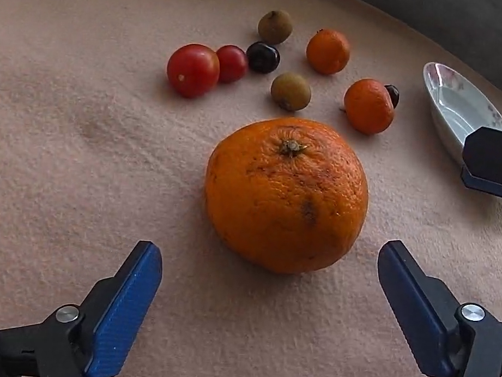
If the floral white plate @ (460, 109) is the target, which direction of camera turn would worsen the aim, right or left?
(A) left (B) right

A

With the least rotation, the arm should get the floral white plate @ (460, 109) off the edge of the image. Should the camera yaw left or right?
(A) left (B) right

A

